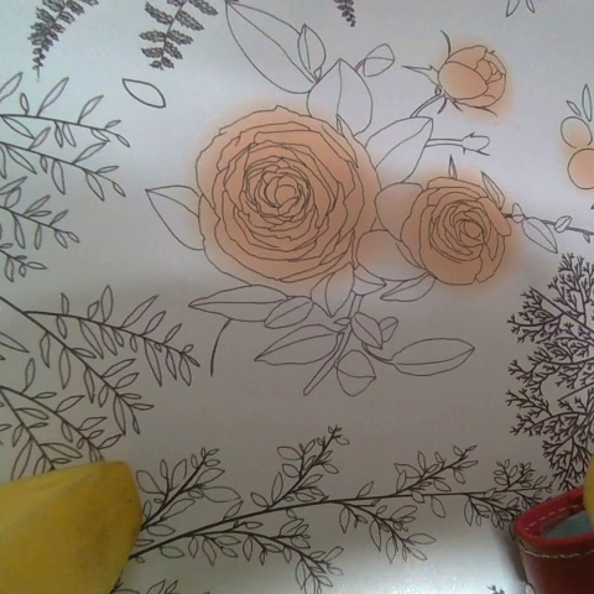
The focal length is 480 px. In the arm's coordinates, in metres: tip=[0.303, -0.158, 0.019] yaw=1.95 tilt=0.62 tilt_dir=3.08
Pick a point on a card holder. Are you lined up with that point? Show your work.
Card holder: at (557, 551)
Spot straight below the gripper: (344, 461)
Gap right in the image: about 0.043 m
Gap up in the image: about -0.019 m
Image right, in the arm's axes = (cos(yaw), sin(yaw)) = (cos(1.95), sin(1.95)) = (-0.370, 0.929)
Image up, in the arm's axes = (-sin(yaw), cos(yaw)) = (-0.929, -0.370)
Move = gap right * image right + gap up * image up = 0.043 * (-0.370, 0.929) + (-0.019) * (-0.929, -0.370) = (0.002, 0.047) m
Target = tip + move = (0.303, -0.158) + (0.002, 0.047) = (0.305, -0.111) m
Distance to move = sqrt(0.002^2 + 0.047^2) = 0.047 m
Lined up (within 0.02 m)? 0.047 >= 0.02, so no
